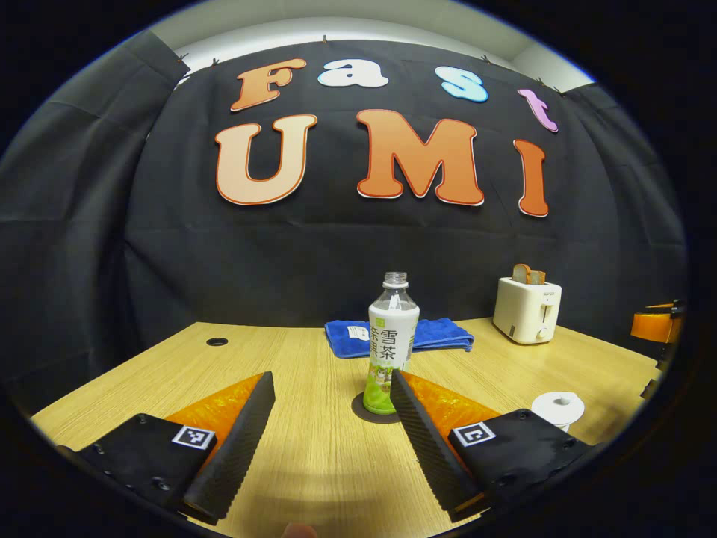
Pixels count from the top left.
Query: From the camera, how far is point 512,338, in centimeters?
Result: 47.4 cm.
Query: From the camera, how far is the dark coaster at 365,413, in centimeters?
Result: 25.2 cm.
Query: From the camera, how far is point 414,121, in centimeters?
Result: 54.0 cm.
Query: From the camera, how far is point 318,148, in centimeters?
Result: 52.8 cm.
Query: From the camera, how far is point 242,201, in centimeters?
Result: 51.7 cm.
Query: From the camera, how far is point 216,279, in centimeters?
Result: 53.0 cm.
